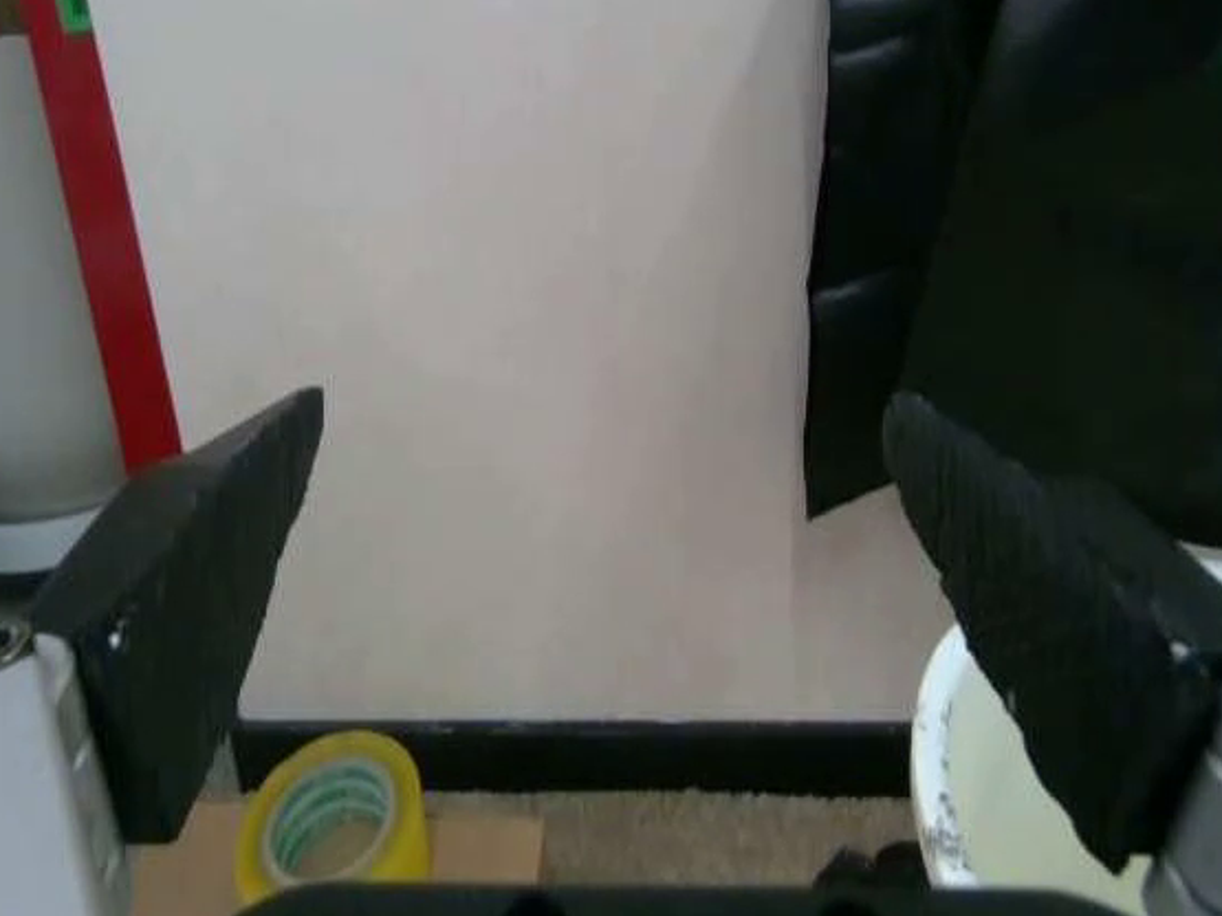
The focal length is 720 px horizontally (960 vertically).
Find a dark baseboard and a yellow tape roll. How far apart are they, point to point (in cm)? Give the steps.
Dark baseboard: at (835, 760), depth: about 54.9 cm
Yellow tape roll: at (340, 778), depth: about 50.6 cm
Gap in the image plane: about 36.9 cm
Depth gap = 54.9 - 50.6 = 4.3 cm
Distance = sqrt(gap in the image plane^2 + depth gap^2) = sqrt(36.9^2 + 4.3^2) = 37.1 cm
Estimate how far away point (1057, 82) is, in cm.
38.0
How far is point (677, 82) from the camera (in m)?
0.436
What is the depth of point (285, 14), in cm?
45.9
